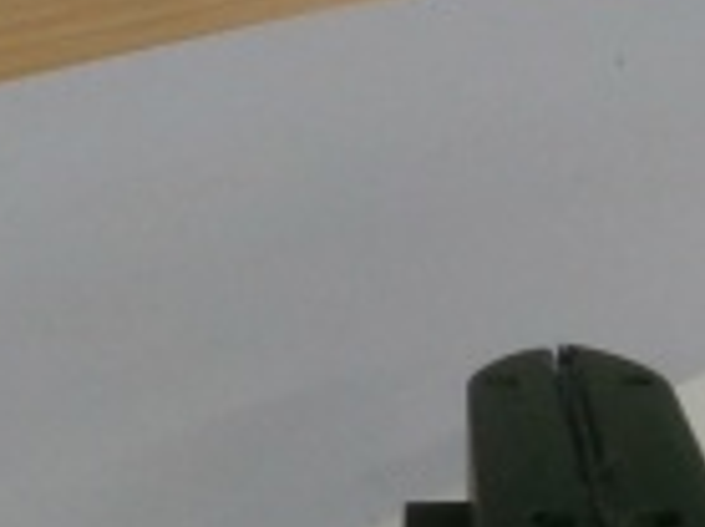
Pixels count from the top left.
Depth of the spot at (575, 7) from the viewer? (in inches) Number only.
8.5

Can you see whether the spot at (372, 119) or the spot at (357, 453) is farther from the camera?
spot at (372, 119)

Any idea how far the spot at (575, 7) is from the spot at (418, 205)? (in inches) Number only.
2.4

Where along the depth axis is the spot at (641, 225), counting from the camera? (in inches) Number only.
7.0

Find the depth of the spot at (418, 205). (in inches) Number only.
7.1

I'd like the distance from the camera to the spot at (12, 504). (in inches) Number only.
5.7

